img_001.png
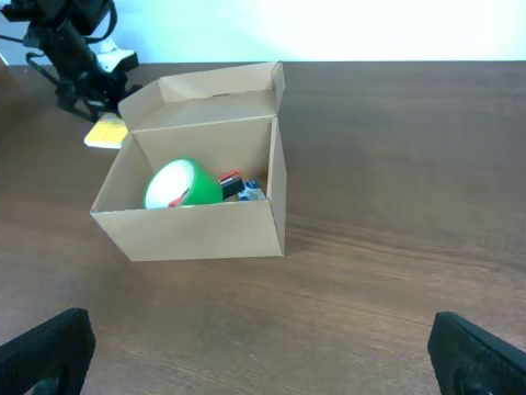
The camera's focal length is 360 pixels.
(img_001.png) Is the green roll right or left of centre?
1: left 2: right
1
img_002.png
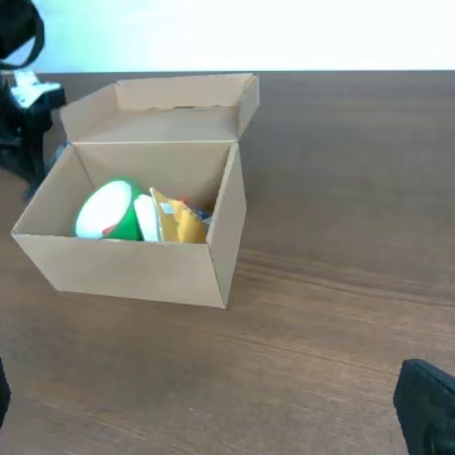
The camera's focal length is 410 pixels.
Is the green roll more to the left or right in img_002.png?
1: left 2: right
1
